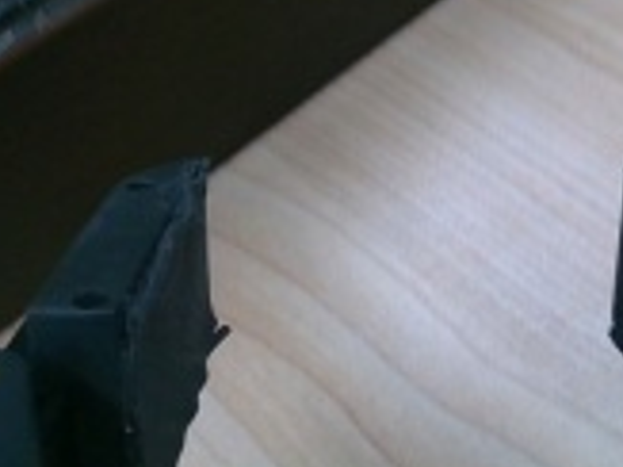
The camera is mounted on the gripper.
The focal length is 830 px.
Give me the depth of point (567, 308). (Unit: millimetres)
Point (567, 308) sits 171 millimetres from the camera.
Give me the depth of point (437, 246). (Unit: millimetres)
Point (437, 246) sits 182 millimetres from the camera.
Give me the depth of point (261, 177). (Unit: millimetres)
Point (261, 177) sits 196 millimetres from the camera.
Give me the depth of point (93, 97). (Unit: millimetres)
Point (93, 97) sits 155 millimetres from the camera.
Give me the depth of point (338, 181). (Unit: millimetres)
Point (338, 181) sits 193 millimetres from the camera.
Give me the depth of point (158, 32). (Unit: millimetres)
Point (158, 32) sits 155 millimetres from the camera.
